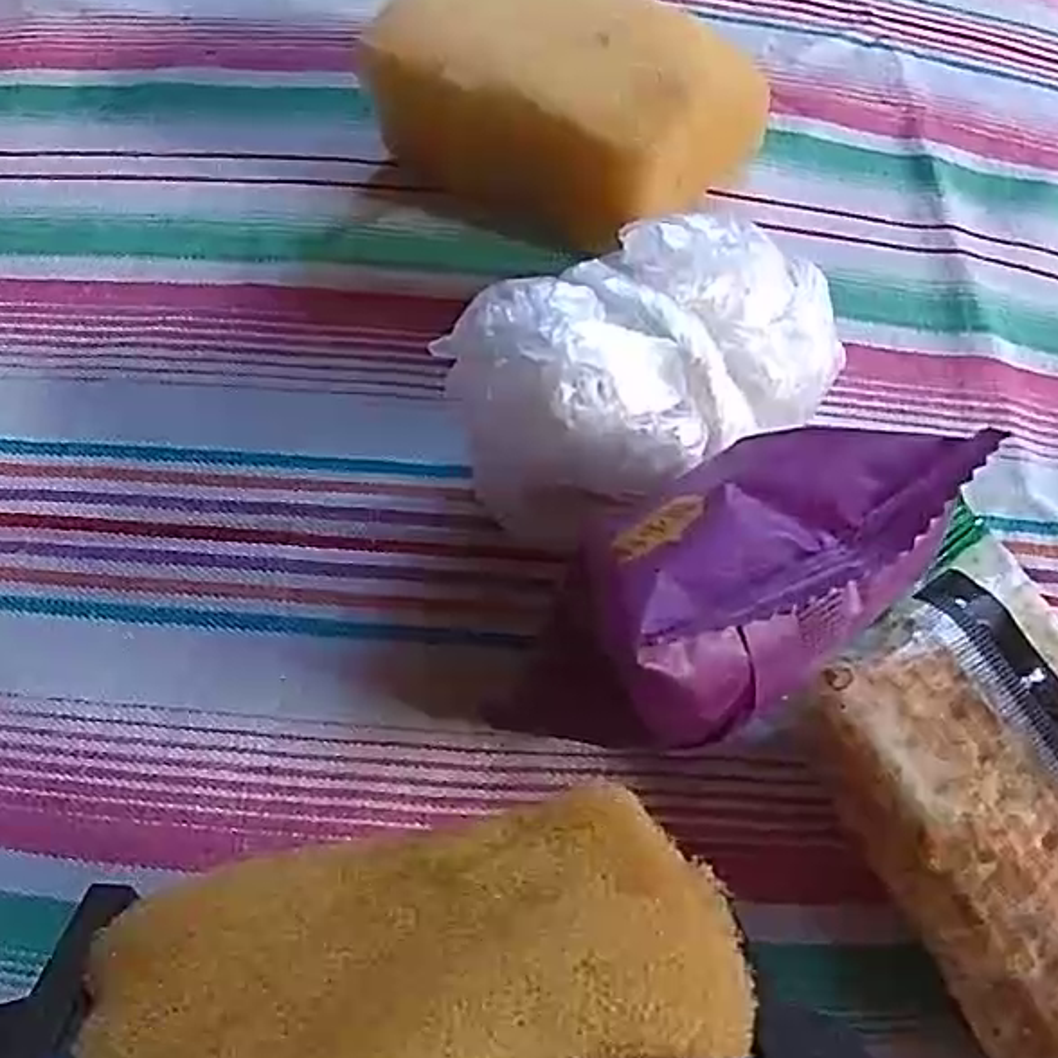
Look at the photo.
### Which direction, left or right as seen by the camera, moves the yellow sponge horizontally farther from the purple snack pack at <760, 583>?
Left

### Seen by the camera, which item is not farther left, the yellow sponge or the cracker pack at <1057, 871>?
The cracker pack

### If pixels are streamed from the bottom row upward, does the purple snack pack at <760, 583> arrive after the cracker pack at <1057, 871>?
Yes

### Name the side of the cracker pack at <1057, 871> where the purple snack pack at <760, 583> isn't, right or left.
Right

